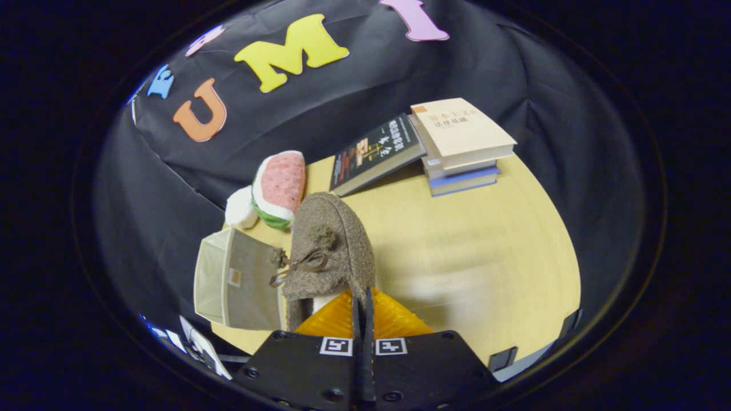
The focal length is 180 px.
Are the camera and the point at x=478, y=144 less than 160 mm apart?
No
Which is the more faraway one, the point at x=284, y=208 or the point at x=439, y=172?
point at x=284, y=208
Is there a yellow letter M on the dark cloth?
Yes, there is.
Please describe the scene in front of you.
A light wooden table stands against a black cloth decorated with colourful letters. On it are some books, a plush that looks like a watermelon slice, a fabric bin and a brown fuzzy item with a cord bow. My gripper, with its yellow-orange fingers, is at the bottom of the view, right by the brown item.
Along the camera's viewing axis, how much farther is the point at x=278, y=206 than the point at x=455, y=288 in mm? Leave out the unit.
173
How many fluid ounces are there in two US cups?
Two US cups equal 16 US fluid ounces.
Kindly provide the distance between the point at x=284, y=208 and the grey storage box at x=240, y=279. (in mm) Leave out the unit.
241
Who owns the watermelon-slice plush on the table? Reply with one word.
Unknown
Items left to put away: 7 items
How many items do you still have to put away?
7 items.
